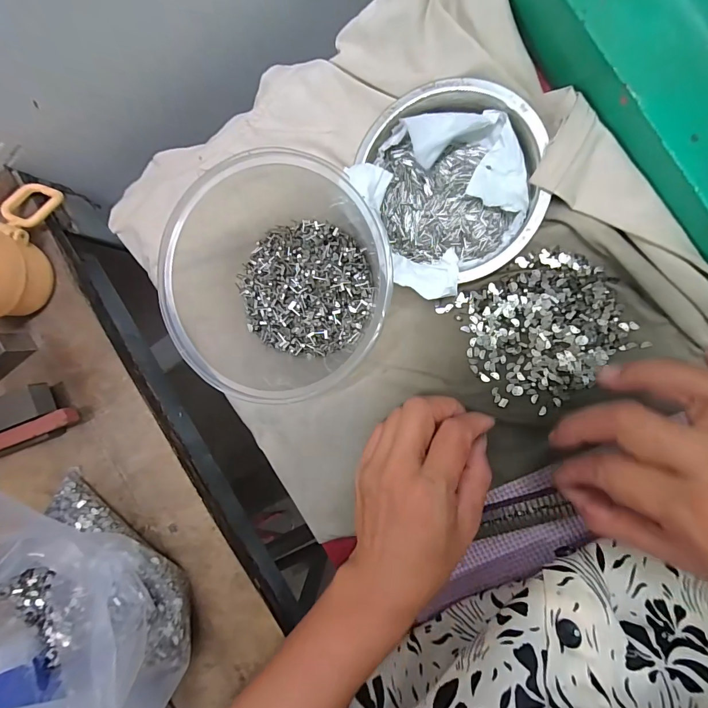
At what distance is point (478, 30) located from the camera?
0.779 feet

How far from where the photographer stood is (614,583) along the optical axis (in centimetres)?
22.3

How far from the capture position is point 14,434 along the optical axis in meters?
0.285

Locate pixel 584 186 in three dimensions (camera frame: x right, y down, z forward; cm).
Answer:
(13.6, -9.9, 22.2)

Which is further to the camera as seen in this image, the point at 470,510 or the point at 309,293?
the point at 309,293

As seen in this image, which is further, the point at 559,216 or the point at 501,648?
the point at 559,216

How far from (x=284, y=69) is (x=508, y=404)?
0.298 meters

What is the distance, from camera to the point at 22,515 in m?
0.237

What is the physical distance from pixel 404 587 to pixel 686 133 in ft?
0.916

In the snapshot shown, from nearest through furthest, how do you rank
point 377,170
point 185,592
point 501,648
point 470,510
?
point 501,648, point 470,510, point 377,170, point 185,592

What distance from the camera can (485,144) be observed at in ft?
0.829

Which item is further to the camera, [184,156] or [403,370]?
[184,156]

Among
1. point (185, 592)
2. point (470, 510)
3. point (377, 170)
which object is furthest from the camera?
point (185, 592)

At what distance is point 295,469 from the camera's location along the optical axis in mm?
300

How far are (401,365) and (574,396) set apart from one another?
117 mm

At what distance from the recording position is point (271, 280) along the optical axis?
0.902 ft

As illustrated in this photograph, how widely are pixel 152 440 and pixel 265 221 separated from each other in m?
0.187

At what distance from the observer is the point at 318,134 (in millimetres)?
277

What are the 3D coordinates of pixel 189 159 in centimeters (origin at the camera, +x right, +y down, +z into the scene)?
(-13.3, -15.7, 30.4)

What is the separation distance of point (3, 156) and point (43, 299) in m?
0.108

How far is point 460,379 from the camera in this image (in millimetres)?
263

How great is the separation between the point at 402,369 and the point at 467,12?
0.761 feet

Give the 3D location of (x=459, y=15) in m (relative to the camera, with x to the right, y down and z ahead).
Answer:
(0.068, -0.218, 0.242)
